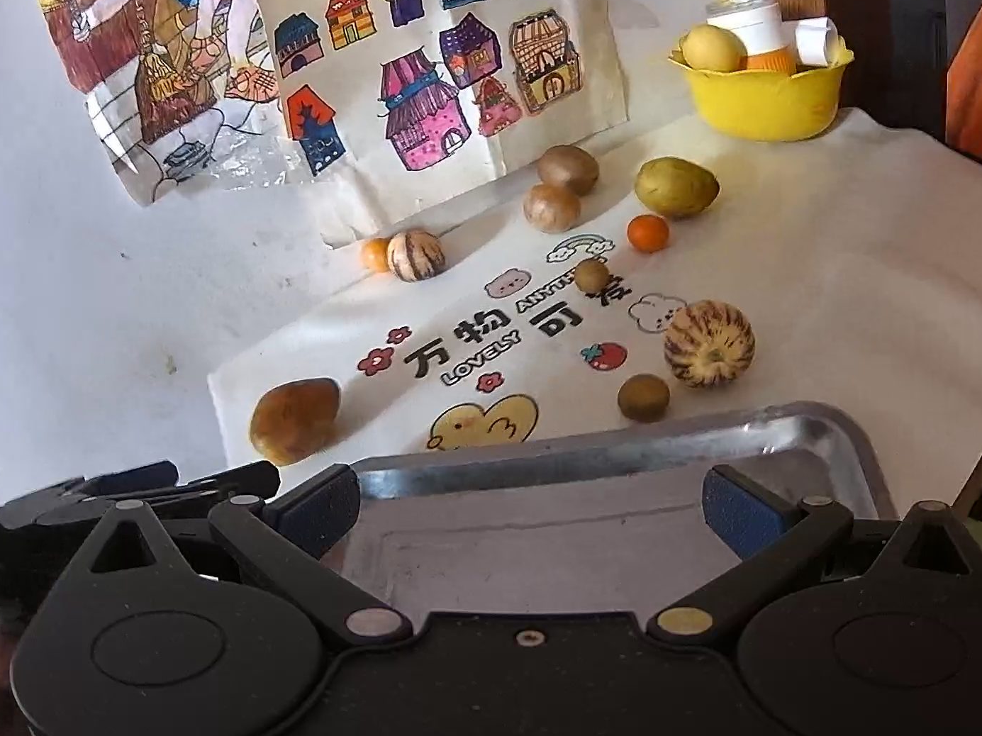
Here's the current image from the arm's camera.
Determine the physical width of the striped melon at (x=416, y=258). 0.051 meters.
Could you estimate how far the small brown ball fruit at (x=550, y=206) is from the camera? 0.456 meters.
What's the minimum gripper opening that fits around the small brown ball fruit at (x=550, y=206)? 0.051 meters.
